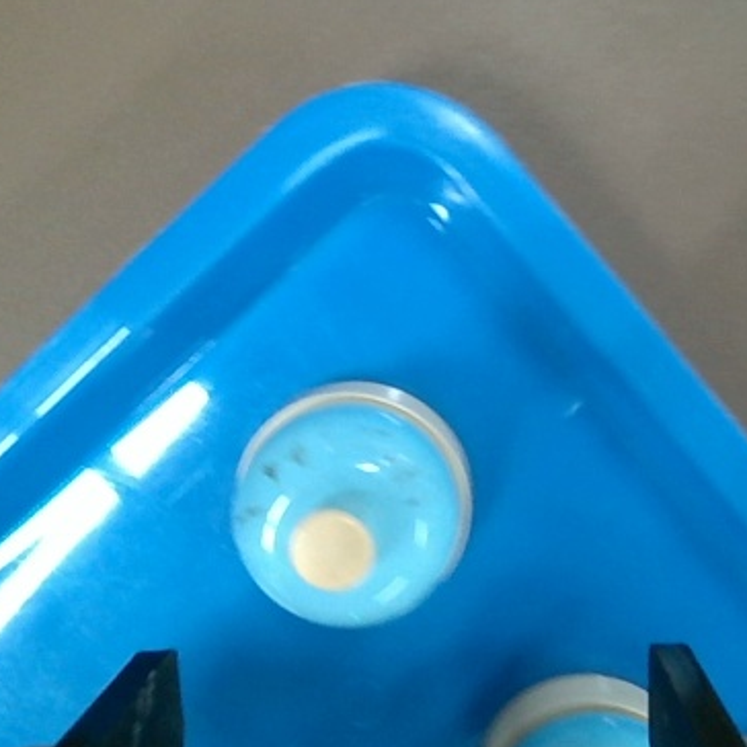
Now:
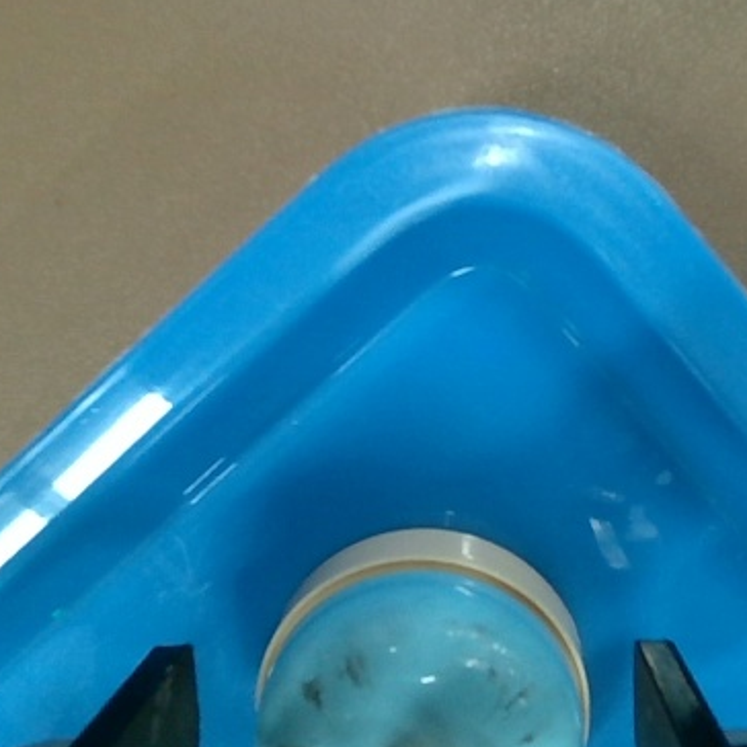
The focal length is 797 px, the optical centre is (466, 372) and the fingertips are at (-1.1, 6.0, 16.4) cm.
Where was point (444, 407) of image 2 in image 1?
[367, 296]
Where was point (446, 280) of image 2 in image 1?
[363, 205]
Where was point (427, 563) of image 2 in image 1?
[355, 399]
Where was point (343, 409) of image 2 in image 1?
[292, 299]
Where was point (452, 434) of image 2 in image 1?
[374, 314]
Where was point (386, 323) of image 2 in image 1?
[324, 236]
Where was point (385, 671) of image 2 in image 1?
[321, 459]
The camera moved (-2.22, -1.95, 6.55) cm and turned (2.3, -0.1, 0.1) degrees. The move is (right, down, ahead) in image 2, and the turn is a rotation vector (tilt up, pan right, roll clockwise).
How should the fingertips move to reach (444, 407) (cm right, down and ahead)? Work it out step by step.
Match in image 1: (367, 296)
Lens distortion: small
Without the rotation = (367, 296) rotated by (-2.3, 0.1, -0.1) degrees = (369, 328)
Disparity in y = 328 - 407 = -79 px
Pixels from centre = 328 - 372 = -44 px
Depth = (focal length · move down - pixels from centre · move ahead) / disparity = (797 · (-1.95) - (-44) · 6.55) / (-79) = (-1554.15 - (-288.2)) / (-79) = -1265.95 / (-79) = 16.0 cm
Right of the camera = (x - centre x) · depth / focal length = (444 - 466) · 16.0 / 797 = -0.4 cm
Down from the camera = (y - centre y) · depth / focal length = (407 - 372) · 16.0 / 797 = 0.7 cm
Offset = (right, down, depth) - fingertips = (-0.4, 0.7, 16.0) - (-1.1, 6.0, 16.4) = (0.7, -5.3, -0.4) cm
If I closed now, would that point be between the fingertips? no
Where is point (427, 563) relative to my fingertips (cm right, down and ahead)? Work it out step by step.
Match in image 1: (355, 399)
Lens distortion: small
Without the rotation = (355, 399) rotated by (-2.3, 0.1, -0.1) degrees = (356, 431)
Disparity in y = 431 - 563 = -132 px
Pixels from centre = 431 - 372 = 59 px
Depth = (focal length · move down - pixels from centre · move ahead) / disparity = (797 · (-1.95) - 59 · 6.55) / (-132) = (-1554.15 - 386.45) / (-132) = -1940.6 / (-132) = 14.7 cm
Right of the camera = (x - centre x) · depth / focal length = (427 - 466) · 14.7 / 797 = -0.7 cm
Down from the camera = (y - centre y) · depth / focal length = (563 - 372) · 14.7 / 797 = 3.5 cm
Offset = (right, down, depth) - fingertips = (-0.7, 3.5, 14.7) - (-1.1, 6.0, 16.4) = (0.4, -2.5, -1.7) cm
If I closed now, would that point be between the fingertips? no
